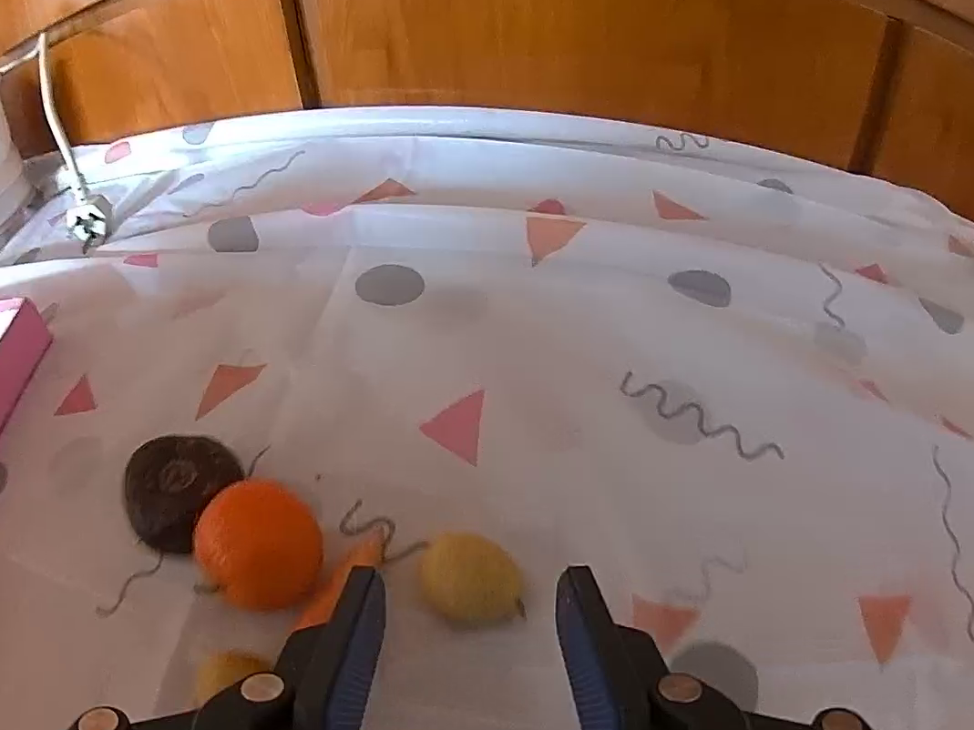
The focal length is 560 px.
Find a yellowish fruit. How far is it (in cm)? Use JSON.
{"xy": [468, 575], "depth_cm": 14.7}
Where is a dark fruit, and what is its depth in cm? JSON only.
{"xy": [174, 472], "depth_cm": 16.5}
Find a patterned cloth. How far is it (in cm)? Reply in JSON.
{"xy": [837, 440], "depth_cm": 18.1}
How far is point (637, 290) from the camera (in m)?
0.228
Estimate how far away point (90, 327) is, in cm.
24.3
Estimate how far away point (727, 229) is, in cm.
26.7
